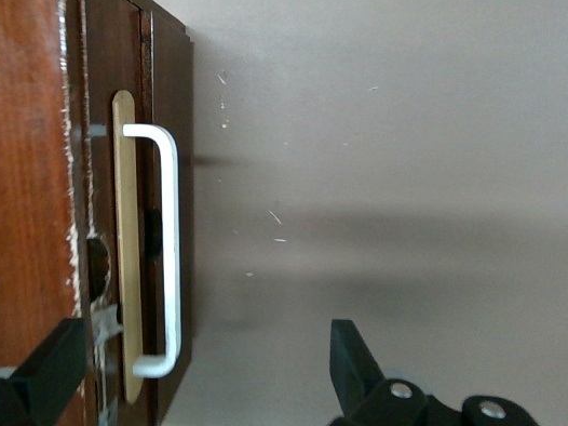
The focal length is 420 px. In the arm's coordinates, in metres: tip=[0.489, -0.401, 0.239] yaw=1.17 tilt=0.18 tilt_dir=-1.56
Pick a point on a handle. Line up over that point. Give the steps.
Handle: pixel (166, 242)
Going straight down, the gripper lands at: (265, 194)
Gap right in the picture ≈ -0.046 m
Gap up in the picture ≈ 0.004 m
Picture right, in the arm's axes = (cos(yaw), sin(yaw)) = (cos(1.17), sin(1.17)) = (0.390, 0.921)
Picture up, in the arm's axes = (-sin(yaw), cos(yaw)) = (-0.921, 0.390)
Move = gap right × picture right + gap up × picture up = -0.046 × (0.390, 0.921) + 0.004 × (-0.921, 0.390) = (-0.022, -0.041) m
Goal = tip + move = (0.489, -0.401) + (-0.022, -0.041) = (0.467, -0.442) m
Length of the move = √((-0.022)² + (-0.041)²) = 0.047 m
Already lined up (within 0.02 m)? 0.047 ≥ 0.02, so no
